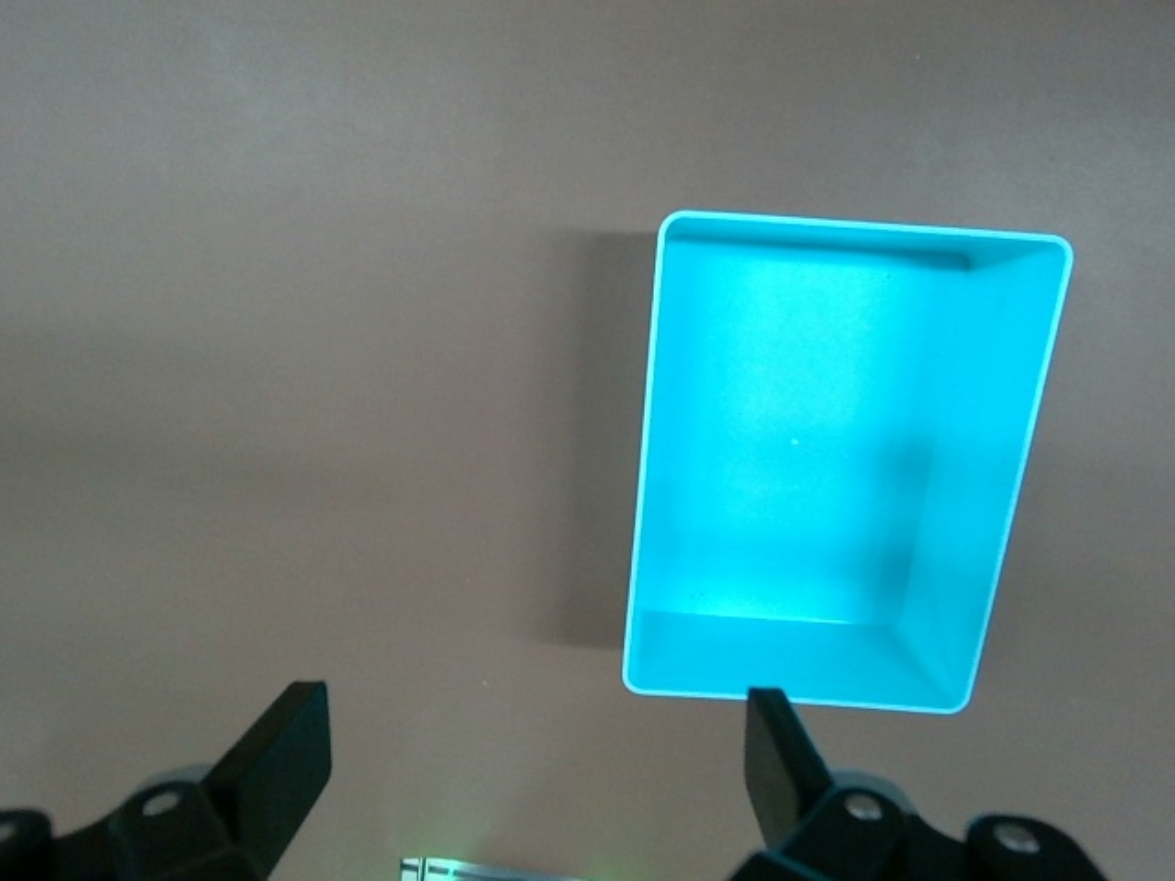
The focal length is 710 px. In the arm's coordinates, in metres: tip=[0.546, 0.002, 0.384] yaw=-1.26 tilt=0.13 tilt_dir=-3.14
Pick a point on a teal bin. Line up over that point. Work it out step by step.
Teal bin: at (847, 371)
Going straight down, the gripper lands at: (592, 398)
Error right in the image ≈ 0.190 m
Error up in the image ≈ 0.020 m
Image right, in the arm's axes = (cos(yaw), sin(yaw)) = (cos(-1.26), sin(-1.26)) = (0.306, -0.952)
Image up, in the arm's axes = (-sin(yaw), cos(yaw)) = (0.952, 0.306)
Move = error right * image right + error up * image up = 0.190 * (0.306, -0.952) + 0.020 * (0.952, 0.306) = (0.077, -0.175) m
Target = tip + move = (0.546, 0.002) + (0.077, -0.175) = (0.623, -0.173) m
Length of the move = sqrt(0.077^2 + (-0.175)^2) = 0.191 m
Lined up to begin with (within 0.02 m)? 0.191 >= 0.02, so no
